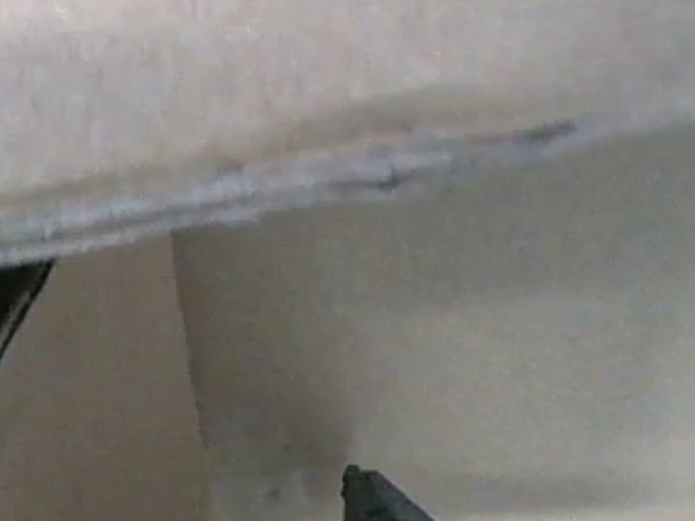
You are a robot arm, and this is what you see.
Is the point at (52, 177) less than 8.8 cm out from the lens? yep
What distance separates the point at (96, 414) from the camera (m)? roughly 0.107 m
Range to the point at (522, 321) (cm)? roughly 15.9 cm
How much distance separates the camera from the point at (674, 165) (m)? roughly 0.148 m
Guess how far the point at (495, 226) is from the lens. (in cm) roughly 15.3 cm
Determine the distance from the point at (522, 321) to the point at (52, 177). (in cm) roughly 10.9 cm
